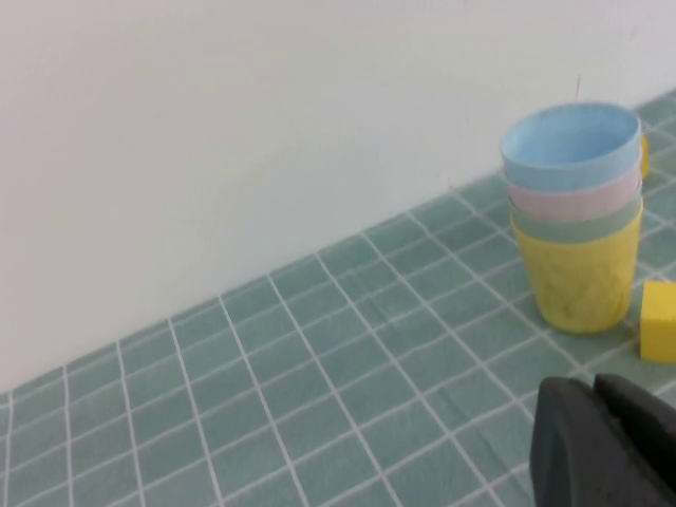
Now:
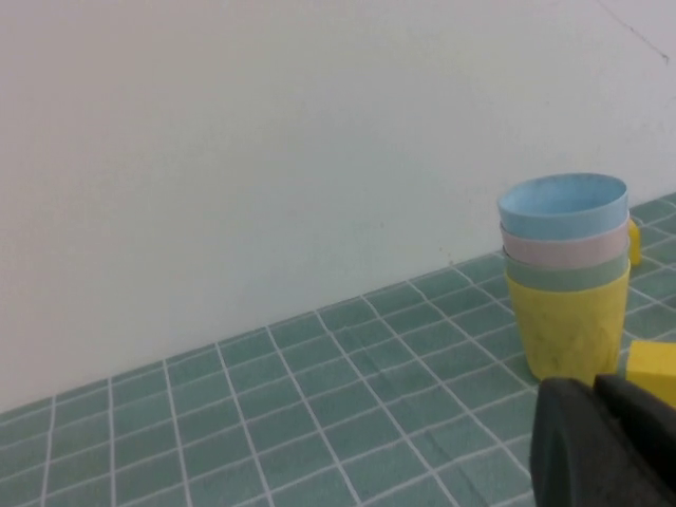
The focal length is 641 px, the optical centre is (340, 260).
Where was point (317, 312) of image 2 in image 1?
[318, 254]
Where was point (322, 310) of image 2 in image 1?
[323, 252]
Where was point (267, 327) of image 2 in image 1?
[269, 276]
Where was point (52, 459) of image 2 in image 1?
[72, 438]
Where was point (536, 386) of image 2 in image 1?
[547, 330]
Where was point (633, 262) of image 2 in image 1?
[641, 176]
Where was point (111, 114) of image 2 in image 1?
[73, 78]
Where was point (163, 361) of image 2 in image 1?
[168, 320]
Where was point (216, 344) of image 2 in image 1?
[219, 298]
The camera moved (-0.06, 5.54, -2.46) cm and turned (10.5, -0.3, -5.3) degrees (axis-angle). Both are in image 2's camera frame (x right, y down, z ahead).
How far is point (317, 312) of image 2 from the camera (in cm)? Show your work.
Same point in image 1: (318, 254)
Lens distortion: small
Corrected for the turn = (318, 254) rotated by (-10.5, 0.3, 5.3) degrees = (316, 371)
Parallax in y = 371 - 312 = 59 px
Pixels from centre = 371 - 260 = 111 px
Depth = (focal length · move down - pixels from centre · move ahead) / parallax = (641 · 5.54 - 111 · (-2.46)) / 59 = (3551.14 - (-273.06)) / 59 = 3824.2 / 59 = 64.8 cm
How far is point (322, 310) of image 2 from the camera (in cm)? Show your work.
Same point in image 1: (323, 252)
Lens distortion: small
Corrected for the turn = (323, 252) rotated by (-10.5, 0.3, 5.3) degrees = (321, 369)
Parallax in y = 369 - 310 = 59 px
Pixels from centre = 369 - 260 = 109 px
Depth = (focal length · move down - pixels from centre · move ahead) / parallax = (641 · 5.54 - 109 · (-2.46)) / 59 = (3551.14 - (-268.14)) / 59 = 3819.28 / 59 = 64.7 cm
